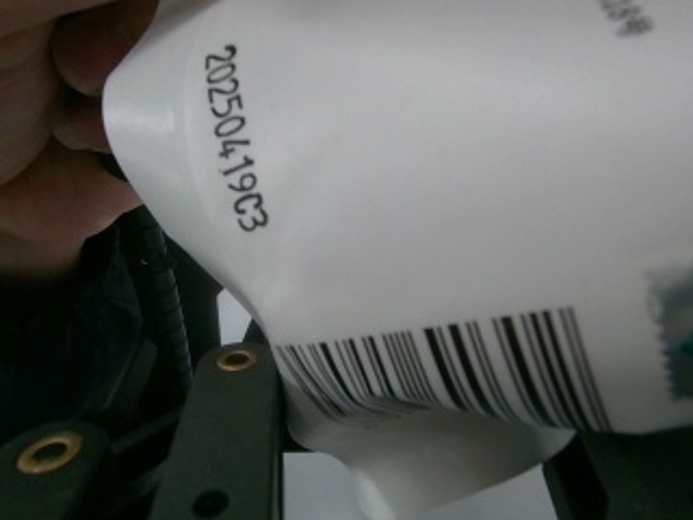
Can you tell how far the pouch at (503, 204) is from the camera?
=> It's roughly 48 mm from the lens.
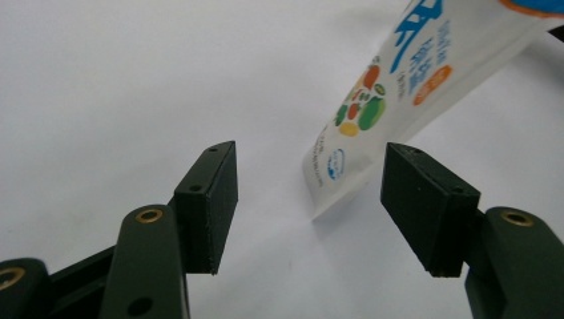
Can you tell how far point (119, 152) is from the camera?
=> It's roughly 181 mm from the lens.
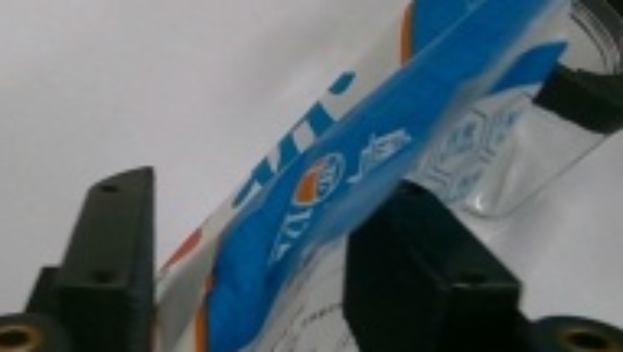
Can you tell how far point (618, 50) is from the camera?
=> It's roughly 295 mm from the lens.
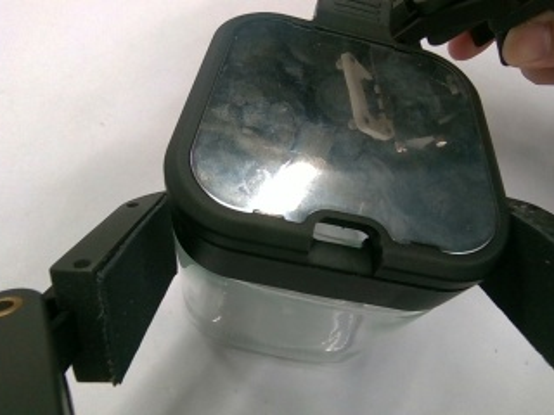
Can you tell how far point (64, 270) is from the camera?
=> It's roughly 64 mm from the lens.
